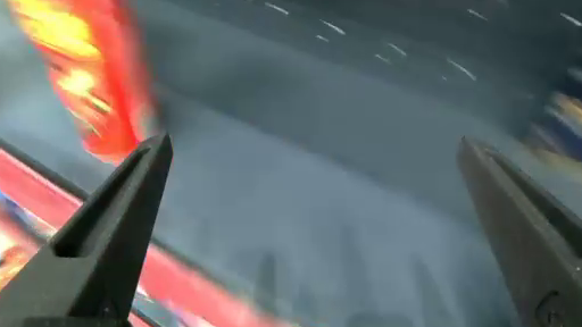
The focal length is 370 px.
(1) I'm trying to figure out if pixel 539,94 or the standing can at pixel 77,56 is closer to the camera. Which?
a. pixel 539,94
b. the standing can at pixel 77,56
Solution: b
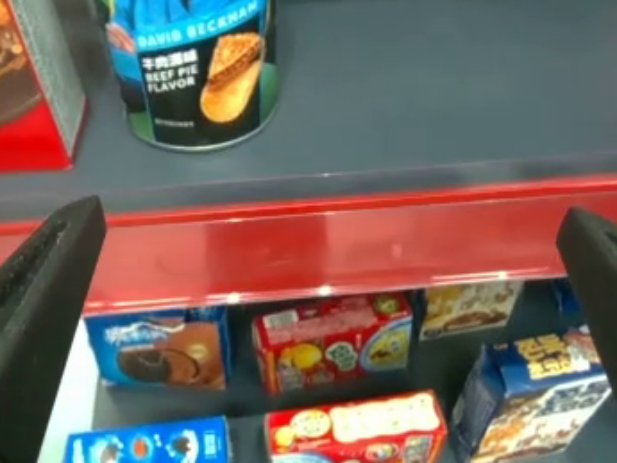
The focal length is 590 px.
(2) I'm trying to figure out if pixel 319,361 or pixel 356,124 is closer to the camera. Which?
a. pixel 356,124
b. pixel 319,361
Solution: a
